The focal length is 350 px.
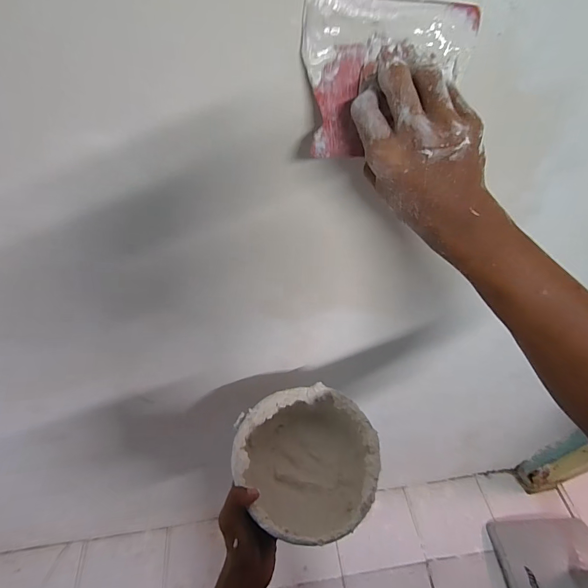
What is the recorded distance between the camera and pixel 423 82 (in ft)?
0.725

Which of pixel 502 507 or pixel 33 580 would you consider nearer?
pixel 33 580

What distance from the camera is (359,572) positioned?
3.889ft

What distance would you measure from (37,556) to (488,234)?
1.599 m

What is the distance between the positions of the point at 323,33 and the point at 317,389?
417 millimetres

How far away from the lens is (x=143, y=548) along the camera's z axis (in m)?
1.171

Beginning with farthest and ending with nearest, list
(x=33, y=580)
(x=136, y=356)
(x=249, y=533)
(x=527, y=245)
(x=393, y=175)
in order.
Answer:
(x=33, y=580)
(x=136, y=356)
(x=249, y=533)
(x=527, y=245)
(x=393, y=175)

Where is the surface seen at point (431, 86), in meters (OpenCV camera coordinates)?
(0.086, -0.129, 0.220)

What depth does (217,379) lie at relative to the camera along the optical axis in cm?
57.3

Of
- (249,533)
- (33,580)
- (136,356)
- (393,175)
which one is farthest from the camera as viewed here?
(33,580)

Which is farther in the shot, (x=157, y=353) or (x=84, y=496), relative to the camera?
(x=84, y=496)

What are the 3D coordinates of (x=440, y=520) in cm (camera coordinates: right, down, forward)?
(53.6, 82.7, 128.8)

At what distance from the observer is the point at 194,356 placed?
1.736 feet

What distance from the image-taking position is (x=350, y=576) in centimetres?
117.7

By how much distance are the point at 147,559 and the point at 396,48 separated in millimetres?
1484

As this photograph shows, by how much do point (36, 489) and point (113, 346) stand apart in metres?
1.066

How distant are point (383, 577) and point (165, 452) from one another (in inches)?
33.32

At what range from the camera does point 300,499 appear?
473 millimetres

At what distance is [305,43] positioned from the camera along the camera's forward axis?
24.8 centimetres

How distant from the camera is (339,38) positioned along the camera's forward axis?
0.249 m

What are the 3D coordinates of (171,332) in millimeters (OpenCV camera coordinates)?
(-169, 53, 487)

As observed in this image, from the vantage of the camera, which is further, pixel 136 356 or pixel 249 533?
pixel 136 356

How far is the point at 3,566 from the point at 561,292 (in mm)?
1656
